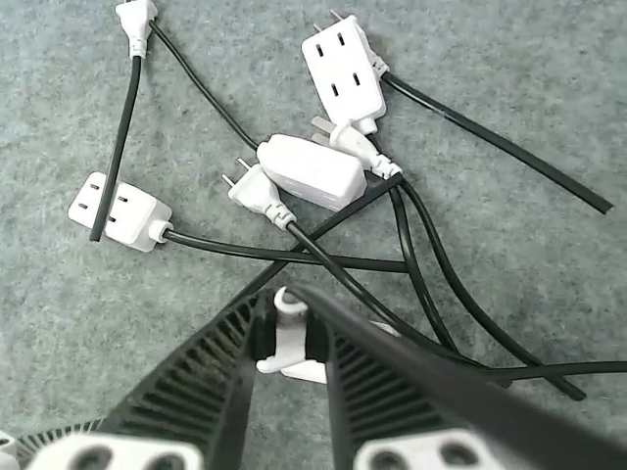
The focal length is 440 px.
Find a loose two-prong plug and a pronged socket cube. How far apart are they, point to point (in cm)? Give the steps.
Loose two-prong plug: pixel (257, 191), depth ≈ 22.7 cm
Pronged socket cube: pixel (343, 69), depth ≈ 22.4 cm
Offset in the image plane ≈ 7.6 cm
Depth offset = 22.7 - 22.4 = 0.3 cm
Distance = sqrt(offset in the image plane^2 + depth offset^2) = sqrt(7.6^2 + 0.3^2) = 7.6 cm
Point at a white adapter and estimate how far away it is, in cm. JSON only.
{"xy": [309, 171], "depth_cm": 21.1}
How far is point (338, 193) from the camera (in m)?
0.207
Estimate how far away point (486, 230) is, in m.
0.210
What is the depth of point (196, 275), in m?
0.235
